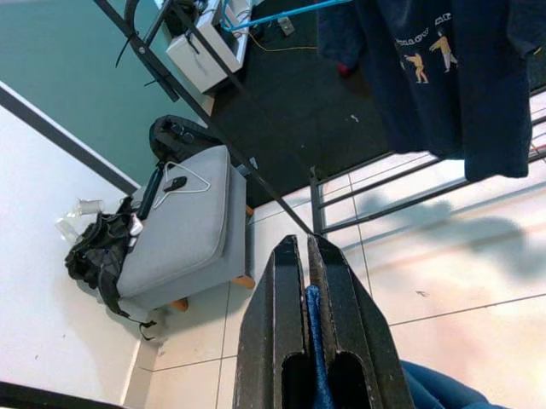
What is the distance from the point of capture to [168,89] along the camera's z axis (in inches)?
27.00

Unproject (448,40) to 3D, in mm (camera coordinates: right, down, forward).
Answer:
(279, -251, 544)

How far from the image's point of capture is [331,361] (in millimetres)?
68

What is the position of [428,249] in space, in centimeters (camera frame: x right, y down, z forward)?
(43.2, 13.9, 94.6)

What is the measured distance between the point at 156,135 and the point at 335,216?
3.009ft

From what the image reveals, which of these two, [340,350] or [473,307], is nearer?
[340,350]

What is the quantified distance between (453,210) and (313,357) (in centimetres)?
102.5

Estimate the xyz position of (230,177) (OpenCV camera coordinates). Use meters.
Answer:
(-0.148, -0.076, 1.236)

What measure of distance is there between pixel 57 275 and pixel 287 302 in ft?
4.169

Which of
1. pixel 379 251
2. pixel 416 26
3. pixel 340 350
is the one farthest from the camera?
pixel 379 251

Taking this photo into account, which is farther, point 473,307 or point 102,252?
point 102,252

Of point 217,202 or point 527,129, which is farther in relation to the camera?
point 217,202

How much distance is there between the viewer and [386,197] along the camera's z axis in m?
1.114

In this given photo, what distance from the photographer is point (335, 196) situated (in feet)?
4.036

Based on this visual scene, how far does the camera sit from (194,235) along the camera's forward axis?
101.2cm

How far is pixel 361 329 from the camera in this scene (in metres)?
0.072

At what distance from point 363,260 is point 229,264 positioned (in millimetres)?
410

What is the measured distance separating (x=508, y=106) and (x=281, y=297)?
634 millimetres

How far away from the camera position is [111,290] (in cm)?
109.4

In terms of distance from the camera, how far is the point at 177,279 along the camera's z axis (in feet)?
3.477

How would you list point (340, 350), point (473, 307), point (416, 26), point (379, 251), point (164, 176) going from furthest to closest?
point (164, 176)
point (379, 251)
point (473, 307)
point (416, 26)
point (340, 350)

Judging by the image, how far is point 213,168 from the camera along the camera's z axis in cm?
118.0

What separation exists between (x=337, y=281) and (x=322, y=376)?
22mm
